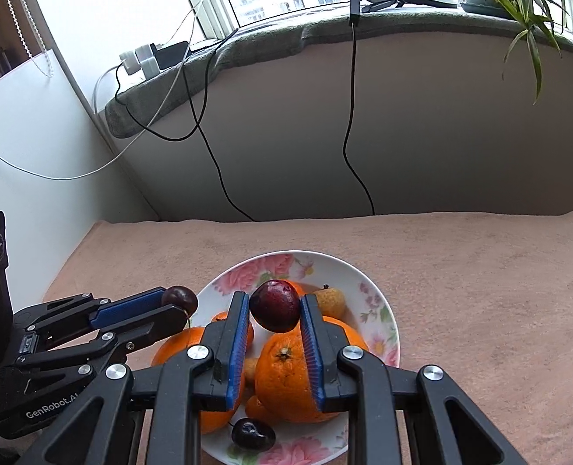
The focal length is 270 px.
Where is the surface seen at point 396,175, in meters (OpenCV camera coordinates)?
(0.166, -0.085, 0.374)

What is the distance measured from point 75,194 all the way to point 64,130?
0.453 ft

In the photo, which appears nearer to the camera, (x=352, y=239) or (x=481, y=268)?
(x=481, y=268)

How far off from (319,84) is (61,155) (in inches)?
19.19

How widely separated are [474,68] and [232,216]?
19.56 inches

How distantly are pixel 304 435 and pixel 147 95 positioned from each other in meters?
0.49

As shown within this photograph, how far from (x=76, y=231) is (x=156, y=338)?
0.45 meters

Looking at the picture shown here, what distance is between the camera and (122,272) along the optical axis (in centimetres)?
33.3

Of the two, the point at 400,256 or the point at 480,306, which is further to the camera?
the point at 400,256

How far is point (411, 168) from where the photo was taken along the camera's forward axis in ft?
1.18

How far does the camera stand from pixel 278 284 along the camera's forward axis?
0.12m

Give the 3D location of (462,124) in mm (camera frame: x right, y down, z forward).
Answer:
(241, -146, 287)

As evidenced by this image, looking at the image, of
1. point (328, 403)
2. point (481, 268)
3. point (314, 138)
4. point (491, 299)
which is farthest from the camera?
point (314, 138)

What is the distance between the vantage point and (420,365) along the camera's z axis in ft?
0.54

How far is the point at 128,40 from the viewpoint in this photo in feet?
1.52

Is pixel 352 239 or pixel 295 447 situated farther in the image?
pixel 352 239

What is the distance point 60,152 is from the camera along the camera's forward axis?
36.9 cm

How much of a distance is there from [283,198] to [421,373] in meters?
0.41

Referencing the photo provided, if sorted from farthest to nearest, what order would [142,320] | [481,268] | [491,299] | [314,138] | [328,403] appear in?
[314,138] → [481,268] → [491,299] → [142,320] → [328,403]

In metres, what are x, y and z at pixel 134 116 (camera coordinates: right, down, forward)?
(-0.276, -0.215, 0.403)

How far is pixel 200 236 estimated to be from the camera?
0.33 meters

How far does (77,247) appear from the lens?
1.380ft

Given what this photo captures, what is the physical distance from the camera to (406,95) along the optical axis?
286mm
